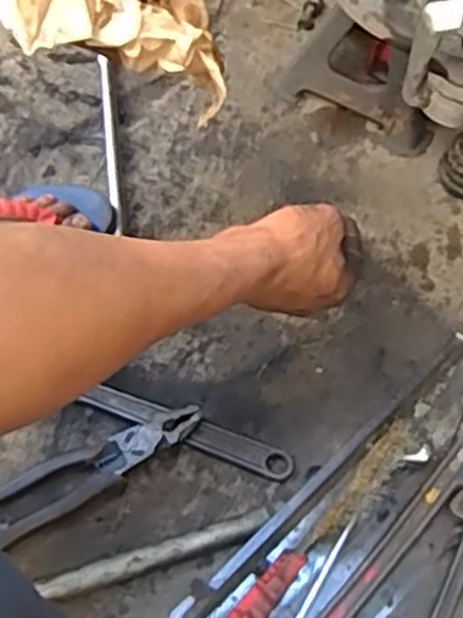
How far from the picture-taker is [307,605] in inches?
25.88

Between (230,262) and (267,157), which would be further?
(267,157)

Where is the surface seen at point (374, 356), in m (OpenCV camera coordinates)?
(0.141, 0.048, 0.788)

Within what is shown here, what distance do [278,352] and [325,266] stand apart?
0.273 metres

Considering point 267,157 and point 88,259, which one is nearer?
point 88,259

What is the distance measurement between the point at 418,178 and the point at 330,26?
0.767 feet

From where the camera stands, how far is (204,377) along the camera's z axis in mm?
762

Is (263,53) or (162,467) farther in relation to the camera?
(263,53)

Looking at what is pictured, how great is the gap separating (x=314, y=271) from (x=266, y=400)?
26.6 centimetres

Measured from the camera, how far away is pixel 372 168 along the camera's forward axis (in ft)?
2.959

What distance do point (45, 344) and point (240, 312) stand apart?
48.4 centimetres

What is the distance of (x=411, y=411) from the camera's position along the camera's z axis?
2.428ft

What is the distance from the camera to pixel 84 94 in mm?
937

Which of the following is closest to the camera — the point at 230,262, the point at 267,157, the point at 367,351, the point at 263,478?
the point at 230,262

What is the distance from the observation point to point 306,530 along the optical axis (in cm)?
68.7

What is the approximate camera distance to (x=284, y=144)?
0.916 meters

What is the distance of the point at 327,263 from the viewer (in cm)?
51.8

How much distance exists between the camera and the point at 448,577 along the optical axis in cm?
65.2

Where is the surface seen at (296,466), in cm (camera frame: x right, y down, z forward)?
(5.9, 14.3, 71.5)

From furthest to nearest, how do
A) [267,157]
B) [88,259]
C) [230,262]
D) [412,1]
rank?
1. [267,157]
2. [412,1]
3. [230,262]
4. [88,259]

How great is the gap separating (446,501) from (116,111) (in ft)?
1.847

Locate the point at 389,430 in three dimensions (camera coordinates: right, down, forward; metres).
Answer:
(0.136, 0.106, 0.688)

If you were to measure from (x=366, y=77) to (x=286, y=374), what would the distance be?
1.353ft
